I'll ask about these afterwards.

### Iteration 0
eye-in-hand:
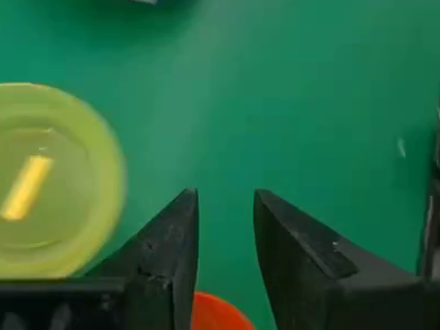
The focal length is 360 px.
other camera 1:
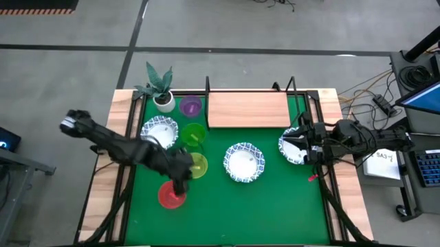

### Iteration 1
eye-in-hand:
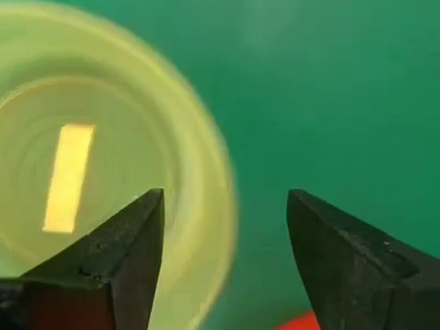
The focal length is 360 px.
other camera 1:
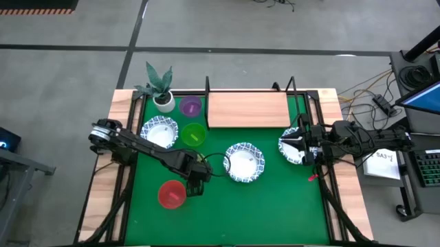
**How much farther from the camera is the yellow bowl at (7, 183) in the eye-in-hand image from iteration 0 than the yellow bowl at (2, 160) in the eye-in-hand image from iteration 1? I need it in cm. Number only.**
10

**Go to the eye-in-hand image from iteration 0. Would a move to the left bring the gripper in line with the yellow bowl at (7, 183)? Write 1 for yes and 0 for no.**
1

